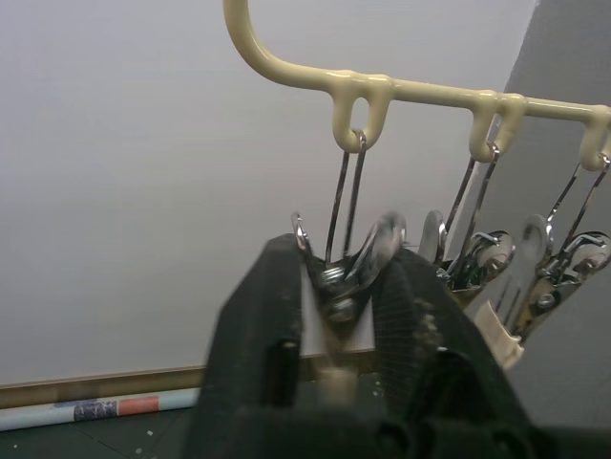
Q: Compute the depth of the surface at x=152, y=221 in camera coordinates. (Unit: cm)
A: That's 58.2cm.
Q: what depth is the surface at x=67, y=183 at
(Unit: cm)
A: It's about 52.2cm away.
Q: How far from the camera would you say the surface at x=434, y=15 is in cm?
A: 56.5cm or so.
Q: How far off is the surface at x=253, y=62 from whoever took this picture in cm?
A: About 12.6cm from the camera.
